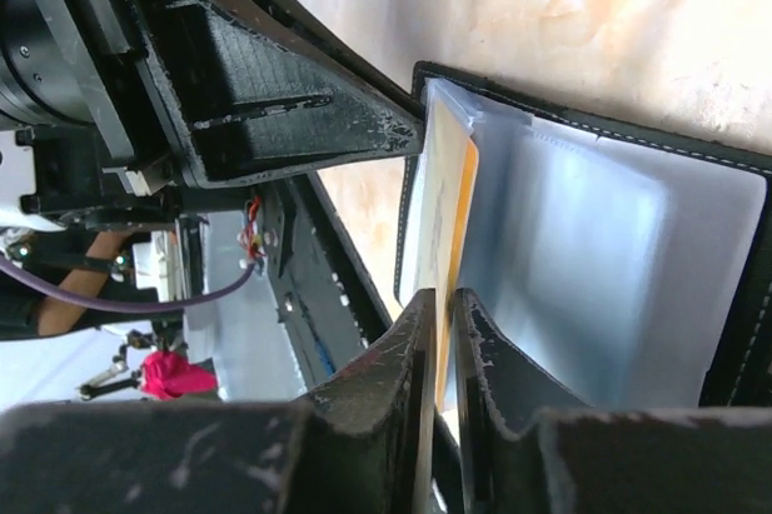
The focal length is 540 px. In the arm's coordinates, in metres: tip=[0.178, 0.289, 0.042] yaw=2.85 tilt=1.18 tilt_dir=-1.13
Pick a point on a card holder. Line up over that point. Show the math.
Card holder: pixel (738, 383)
Where the gripper would land: (536, 286)
Gap right in the image ≈ 0.068 m
Gap up in the image ≈ -0.006 m
Image right, in the arm's axes = (cos(yaw), sin(yaw)) = (cos(2.85), sin(2.85)) = (-0.958, 0.287)
Image up, in the arm's axes = (-sin(yaw), cos(yaw)) = (-0.287, -0.958)
Move = gap right * image right + gap up * image up = 0.068 * (-0.958, 0.287) + (-0.006) * (-0.287, -0.958) = (-0.063, 0.025) m
Goal = tip + move = (0.178, 0.289) + (-0.063, 0.025) = (0.115, 0.314) m
Length of the move = sqrt((-0.063)^2 + 0.025^2) = 0.068 m
Lined up to begin with (within 0.02 m)? 0.068 >= 0.02, so no
